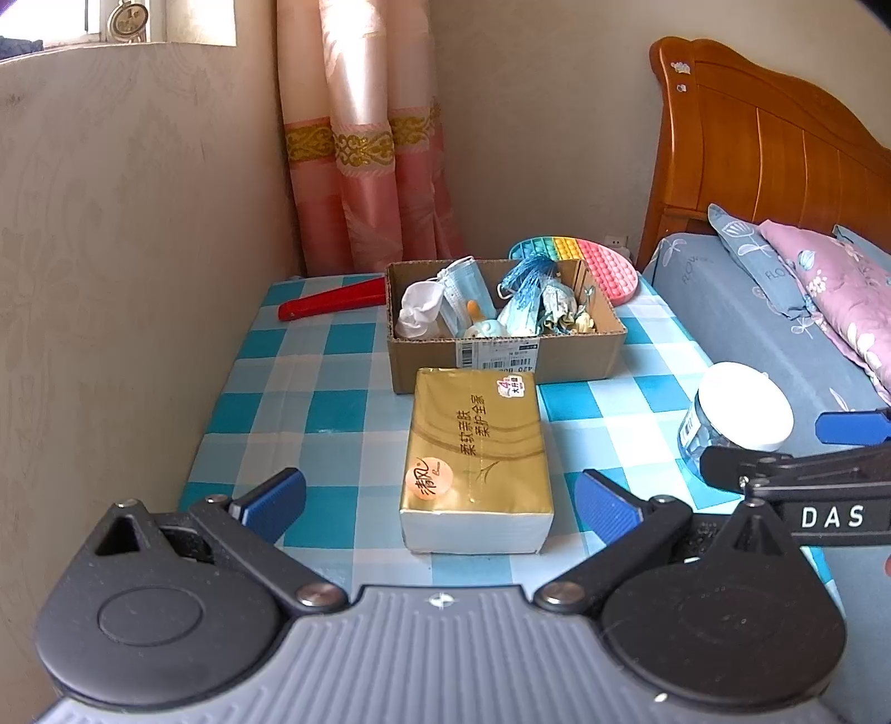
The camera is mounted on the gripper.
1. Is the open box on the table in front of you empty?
No, it has things in it.
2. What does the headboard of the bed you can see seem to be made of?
Wood
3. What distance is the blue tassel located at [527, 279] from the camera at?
17.4 in
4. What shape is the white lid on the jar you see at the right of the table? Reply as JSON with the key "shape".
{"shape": "round"}
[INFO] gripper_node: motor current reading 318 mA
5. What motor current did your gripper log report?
My gripper log reported a motor current of 318 mA.
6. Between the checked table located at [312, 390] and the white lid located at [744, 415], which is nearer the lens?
the white lid
